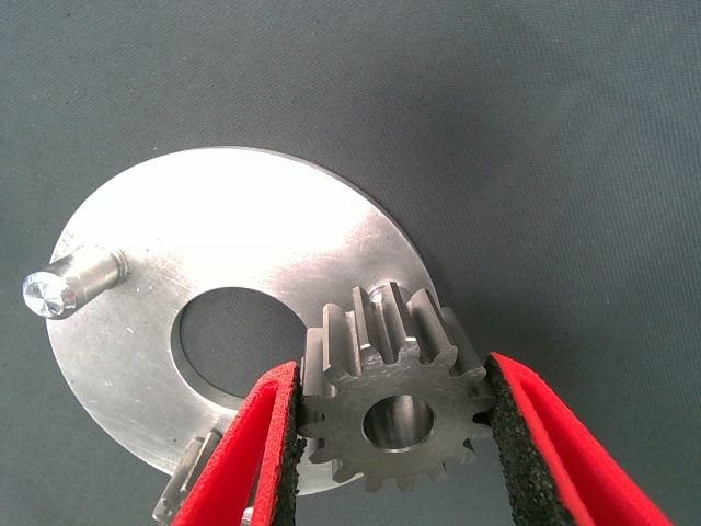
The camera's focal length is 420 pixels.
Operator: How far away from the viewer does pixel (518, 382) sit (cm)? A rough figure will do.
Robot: It's 8 cm away.
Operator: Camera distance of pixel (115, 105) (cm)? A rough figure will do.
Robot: Depth: 12 cm.
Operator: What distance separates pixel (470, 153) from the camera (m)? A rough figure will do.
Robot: Around 0.12 m.
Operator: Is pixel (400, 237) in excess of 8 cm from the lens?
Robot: yes
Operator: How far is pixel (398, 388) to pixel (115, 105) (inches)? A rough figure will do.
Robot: Looks like 4 in.
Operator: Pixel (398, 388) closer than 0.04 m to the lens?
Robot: no
